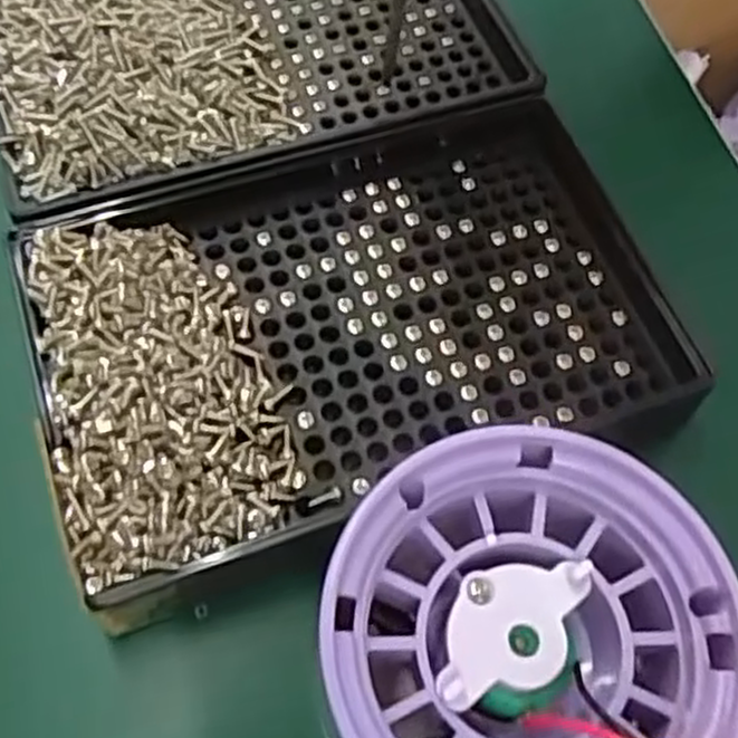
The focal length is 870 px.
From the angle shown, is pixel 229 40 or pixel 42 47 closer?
pixel 42 47

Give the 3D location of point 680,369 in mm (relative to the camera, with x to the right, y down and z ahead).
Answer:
(68, 0, 189)

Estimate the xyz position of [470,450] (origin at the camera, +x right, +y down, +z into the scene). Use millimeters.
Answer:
(16, 13, 140)

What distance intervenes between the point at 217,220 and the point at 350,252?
1.31 inches

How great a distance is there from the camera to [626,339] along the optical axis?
0.20 m

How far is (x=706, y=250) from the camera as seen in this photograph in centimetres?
24.9

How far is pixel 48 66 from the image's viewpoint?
20.8 centimetres

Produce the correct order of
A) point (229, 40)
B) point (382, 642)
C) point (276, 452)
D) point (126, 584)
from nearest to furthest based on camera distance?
point (382, 642), point (126, 584), point (276, 452), point (229, 40)

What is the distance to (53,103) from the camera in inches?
8.03

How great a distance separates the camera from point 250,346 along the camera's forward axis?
193 millimetres

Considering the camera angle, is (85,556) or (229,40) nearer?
(85,556)

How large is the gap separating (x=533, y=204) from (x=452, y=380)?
0.06 m

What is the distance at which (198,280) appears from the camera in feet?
0.65

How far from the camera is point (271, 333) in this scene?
0.20 metres

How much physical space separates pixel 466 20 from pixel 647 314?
0.348 ft

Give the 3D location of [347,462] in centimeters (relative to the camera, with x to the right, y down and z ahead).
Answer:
(-0.4, 1.9, 18.4)

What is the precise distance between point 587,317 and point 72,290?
115 mm

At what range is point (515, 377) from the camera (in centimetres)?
19.5

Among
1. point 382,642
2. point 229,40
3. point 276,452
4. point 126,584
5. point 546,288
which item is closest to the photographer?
point 382,642

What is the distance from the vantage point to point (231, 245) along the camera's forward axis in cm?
20.6

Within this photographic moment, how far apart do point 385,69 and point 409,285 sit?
0.228ft

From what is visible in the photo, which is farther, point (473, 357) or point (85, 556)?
point (473, 357)

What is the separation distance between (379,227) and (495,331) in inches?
1.52
